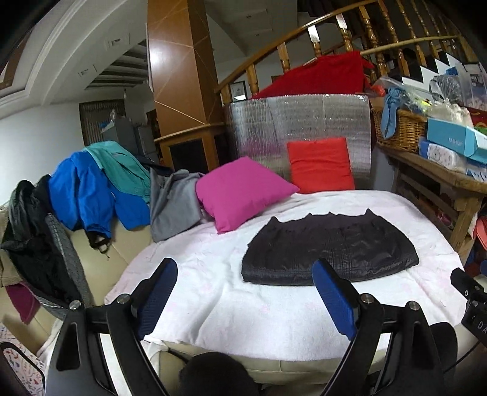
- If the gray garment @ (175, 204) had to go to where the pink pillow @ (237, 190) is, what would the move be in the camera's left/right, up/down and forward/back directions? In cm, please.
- Right 30.9 cm, up 5.7 cm, back 6.9 cm.
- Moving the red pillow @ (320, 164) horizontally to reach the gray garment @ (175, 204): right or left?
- Left.
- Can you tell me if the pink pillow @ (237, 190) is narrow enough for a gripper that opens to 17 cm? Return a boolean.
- False
